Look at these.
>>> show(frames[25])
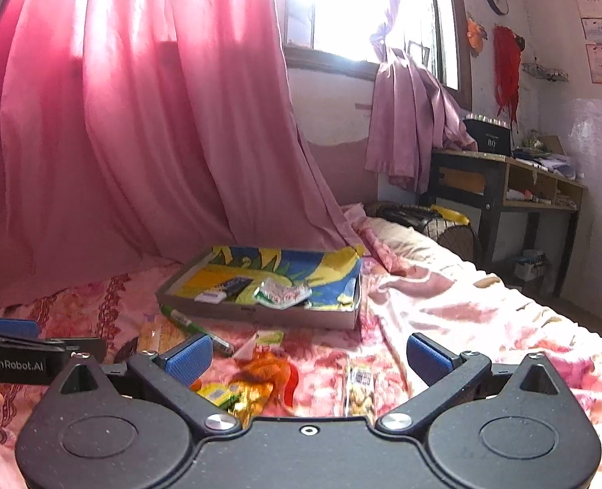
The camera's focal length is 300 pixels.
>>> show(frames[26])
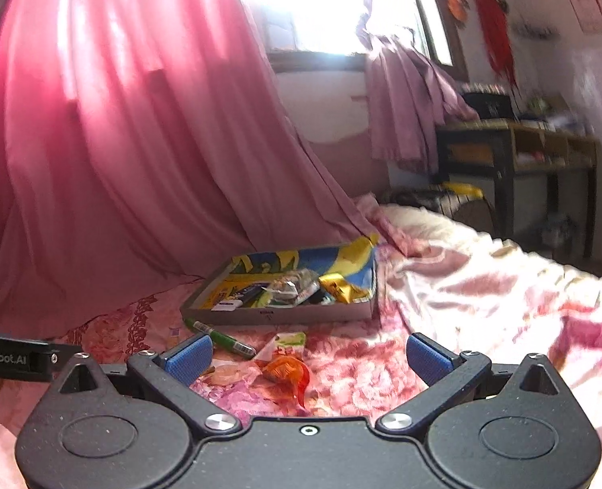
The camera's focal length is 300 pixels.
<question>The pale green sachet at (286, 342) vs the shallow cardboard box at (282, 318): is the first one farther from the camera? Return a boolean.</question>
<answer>False</answer>
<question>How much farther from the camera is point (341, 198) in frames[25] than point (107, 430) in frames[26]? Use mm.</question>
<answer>945 millimetres</answer>
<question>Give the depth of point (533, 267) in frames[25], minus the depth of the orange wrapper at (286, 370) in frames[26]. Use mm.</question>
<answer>1042 millimetres</answer>
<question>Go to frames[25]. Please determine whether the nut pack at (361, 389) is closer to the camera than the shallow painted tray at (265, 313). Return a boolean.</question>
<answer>True</answer>
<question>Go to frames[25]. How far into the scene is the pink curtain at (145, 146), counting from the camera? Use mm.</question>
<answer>635 millimetres</answer>
